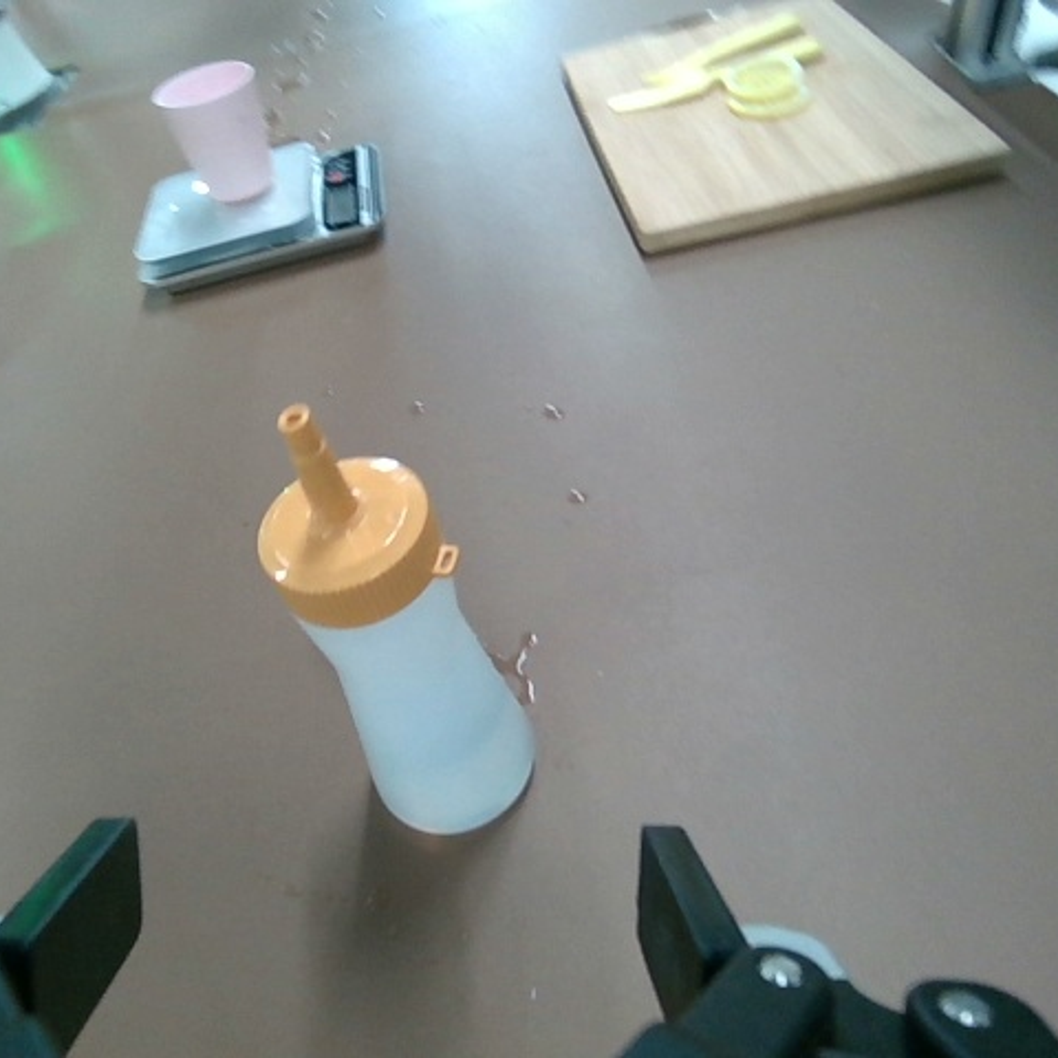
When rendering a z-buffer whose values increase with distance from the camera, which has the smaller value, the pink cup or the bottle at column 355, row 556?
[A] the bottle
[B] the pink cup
[A] the bottle
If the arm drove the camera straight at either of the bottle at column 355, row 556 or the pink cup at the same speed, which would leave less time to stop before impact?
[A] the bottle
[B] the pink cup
[A] the bottle
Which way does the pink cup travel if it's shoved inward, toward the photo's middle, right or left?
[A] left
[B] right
[B] right
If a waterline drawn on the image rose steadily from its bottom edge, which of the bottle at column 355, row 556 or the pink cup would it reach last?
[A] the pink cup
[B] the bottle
[A] the pink cup
